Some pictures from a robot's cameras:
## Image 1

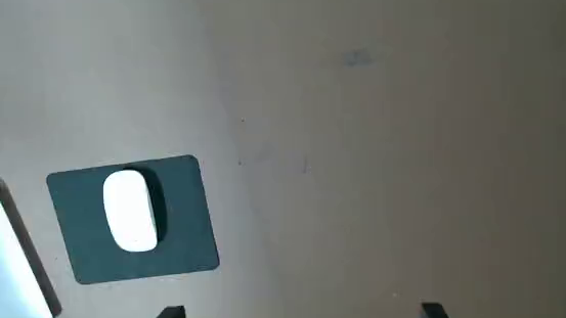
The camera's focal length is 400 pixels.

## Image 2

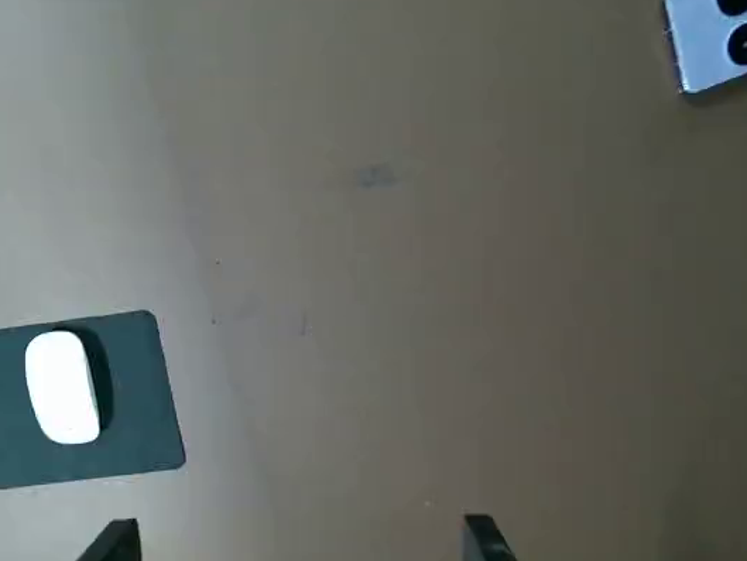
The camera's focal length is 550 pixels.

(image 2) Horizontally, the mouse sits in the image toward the left.
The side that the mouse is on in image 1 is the left.
